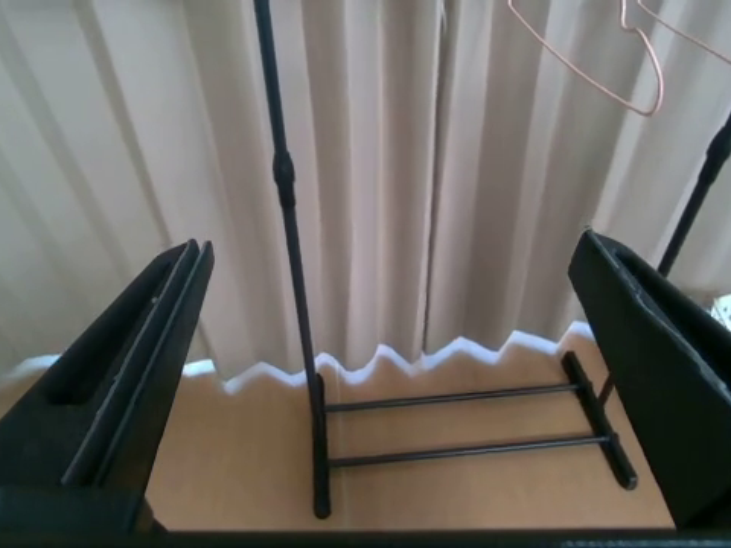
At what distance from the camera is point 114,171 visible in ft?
3.62

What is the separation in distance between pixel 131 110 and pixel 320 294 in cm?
65.3

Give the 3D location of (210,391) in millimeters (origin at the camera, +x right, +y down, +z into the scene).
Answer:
(-472, 360, 1516)

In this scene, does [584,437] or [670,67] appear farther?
[584,437]

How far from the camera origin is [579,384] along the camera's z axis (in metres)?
1.45

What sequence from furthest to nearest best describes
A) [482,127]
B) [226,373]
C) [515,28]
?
[226,373]
[482,127]
[515,28]

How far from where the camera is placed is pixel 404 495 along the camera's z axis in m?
1.26

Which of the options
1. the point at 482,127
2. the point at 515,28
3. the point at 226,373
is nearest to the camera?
the point at 515,28

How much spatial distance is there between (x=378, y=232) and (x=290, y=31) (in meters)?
0.52

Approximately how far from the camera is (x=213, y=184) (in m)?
1.15

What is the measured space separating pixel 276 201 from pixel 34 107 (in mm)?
522

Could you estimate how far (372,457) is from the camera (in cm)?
132.9

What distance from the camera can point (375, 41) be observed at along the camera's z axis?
95.8 cm

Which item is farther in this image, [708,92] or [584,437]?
[584,437]

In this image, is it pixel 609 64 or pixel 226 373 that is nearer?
pixel 609 64

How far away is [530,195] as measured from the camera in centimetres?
123.6

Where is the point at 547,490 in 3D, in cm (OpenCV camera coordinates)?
(45.5, 54.3, 125.2)

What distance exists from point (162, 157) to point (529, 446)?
3.792 ft

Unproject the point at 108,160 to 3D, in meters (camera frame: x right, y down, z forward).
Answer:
(-0.566, -0.251, 1.085)

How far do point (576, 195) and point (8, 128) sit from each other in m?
1.29

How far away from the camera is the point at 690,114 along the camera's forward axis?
44.42 inches

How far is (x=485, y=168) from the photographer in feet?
3.88

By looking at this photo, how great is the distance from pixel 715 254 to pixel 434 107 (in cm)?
96.4
